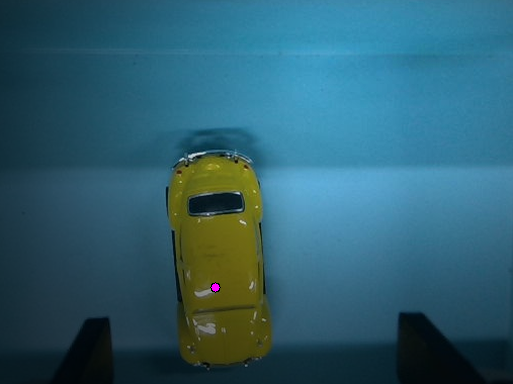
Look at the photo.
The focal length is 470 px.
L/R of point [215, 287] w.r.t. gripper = Left.
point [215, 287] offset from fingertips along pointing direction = 5.0 centimeters.
